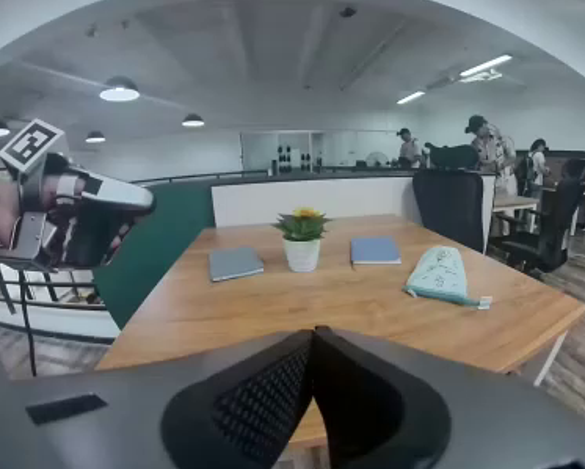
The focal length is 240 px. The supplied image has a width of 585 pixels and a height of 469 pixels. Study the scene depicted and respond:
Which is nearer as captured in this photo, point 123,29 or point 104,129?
point 123,29

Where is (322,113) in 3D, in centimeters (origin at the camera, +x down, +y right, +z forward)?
(-296.6, 70.0, 535.5)

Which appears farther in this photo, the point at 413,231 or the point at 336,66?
the point at 336,66

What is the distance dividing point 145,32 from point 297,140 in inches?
162.99

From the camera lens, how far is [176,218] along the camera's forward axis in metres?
1.105

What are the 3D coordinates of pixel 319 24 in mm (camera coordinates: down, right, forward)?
(-3306, 356, 2922)

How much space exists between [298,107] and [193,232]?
202.33 inches

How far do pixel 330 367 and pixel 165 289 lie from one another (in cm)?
62.1

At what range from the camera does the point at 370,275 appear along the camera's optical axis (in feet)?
2.000

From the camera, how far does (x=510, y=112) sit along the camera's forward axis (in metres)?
3.074

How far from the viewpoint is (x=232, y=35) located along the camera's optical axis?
123.18 inches

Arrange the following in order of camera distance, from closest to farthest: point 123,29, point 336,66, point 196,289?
point 196,289 → point 123,29 → point 336,66

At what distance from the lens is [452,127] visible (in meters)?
4.350

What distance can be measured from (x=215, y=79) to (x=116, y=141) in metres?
2.701

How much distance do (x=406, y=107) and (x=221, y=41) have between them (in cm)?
473.3

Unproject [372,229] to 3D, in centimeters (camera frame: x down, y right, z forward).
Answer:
(-1.7, 34.0, 97.5)

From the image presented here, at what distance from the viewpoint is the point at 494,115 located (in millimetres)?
3389

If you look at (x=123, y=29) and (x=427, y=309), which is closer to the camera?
(x=427, y=309)

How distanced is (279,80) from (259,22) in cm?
210.0

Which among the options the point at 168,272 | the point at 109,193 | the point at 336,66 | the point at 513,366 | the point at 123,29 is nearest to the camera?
the point at 109,193

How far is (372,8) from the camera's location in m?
2.359

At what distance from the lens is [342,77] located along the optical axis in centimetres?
476.1

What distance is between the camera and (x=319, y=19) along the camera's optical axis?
2800mm
